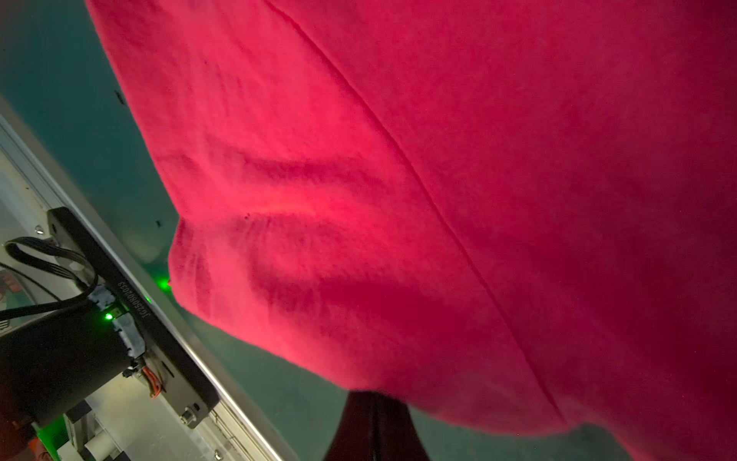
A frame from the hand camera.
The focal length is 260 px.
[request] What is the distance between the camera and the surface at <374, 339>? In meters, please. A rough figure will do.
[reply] approximately 0.09 meters
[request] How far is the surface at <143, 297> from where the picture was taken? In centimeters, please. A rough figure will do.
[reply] approximately 20 centimeters
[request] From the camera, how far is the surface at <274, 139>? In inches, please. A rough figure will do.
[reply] approximately 3 inches
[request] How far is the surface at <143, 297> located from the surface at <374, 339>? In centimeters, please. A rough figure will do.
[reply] approximately 21 centimeters
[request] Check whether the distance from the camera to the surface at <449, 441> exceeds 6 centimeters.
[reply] yes
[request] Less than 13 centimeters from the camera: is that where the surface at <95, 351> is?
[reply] no
